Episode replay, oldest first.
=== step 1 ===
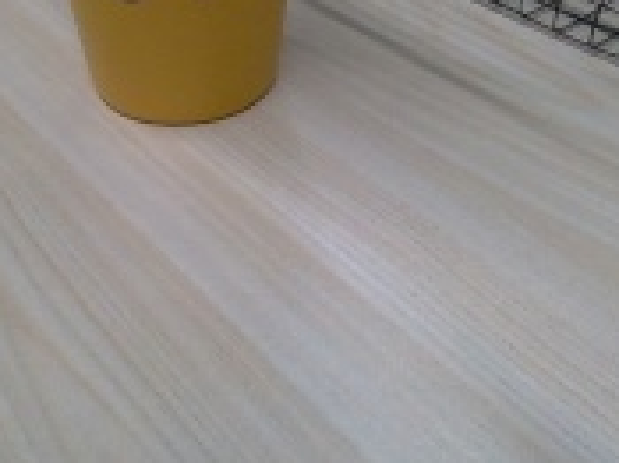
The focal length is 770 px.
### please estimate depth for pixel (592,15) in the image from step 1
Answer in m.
0.273

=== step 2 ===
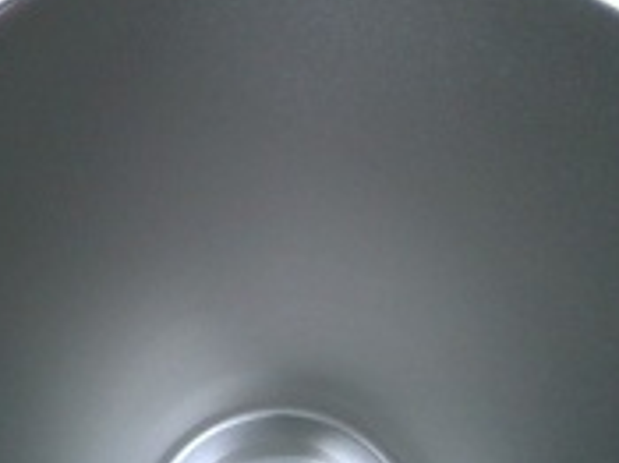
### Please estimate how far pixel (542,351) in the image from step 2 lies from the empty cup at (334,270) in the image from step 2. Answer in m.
0.035

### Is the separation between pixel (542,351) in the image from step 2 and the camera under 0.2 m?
yes

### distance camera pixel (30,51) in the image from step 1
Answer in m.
0.249

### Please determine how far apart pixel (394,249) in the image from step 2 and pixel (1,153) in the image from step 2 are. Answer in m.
0.058

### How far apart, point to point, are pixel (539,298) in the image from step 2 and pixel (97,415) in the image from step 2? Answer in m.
0.062

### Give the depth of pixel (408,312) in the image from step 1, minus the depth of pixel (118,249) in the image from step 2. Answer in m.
0.069

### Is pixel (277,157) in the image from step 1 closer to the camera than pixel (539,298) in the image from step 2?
no

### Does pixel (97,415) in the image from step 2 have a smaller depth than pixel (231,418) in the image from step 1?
yes

